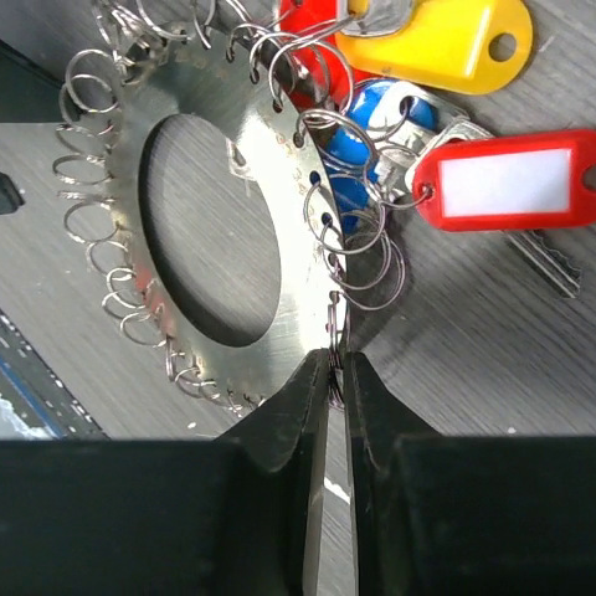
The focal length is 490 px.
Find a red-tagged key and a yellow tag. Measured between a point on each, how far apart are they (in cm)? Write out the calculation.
Red-tagged key: at (564, 179), depth ≈ 10.6 cm
Yellow tag: at (445, 46), depth ≈ 10.9 cm
Gap in the image plane ≈ 4.0 cm
Depth gap = 10.9 - 10.6 = 0.3 cm
Total distance = √(gap in the image plane² + depth gap²) = √(4.0² + 0.3²) = 4.0 cm
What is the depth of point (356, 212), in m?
0.139
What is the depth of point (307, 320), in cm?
16.7
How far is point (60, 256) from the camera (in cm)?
26.8
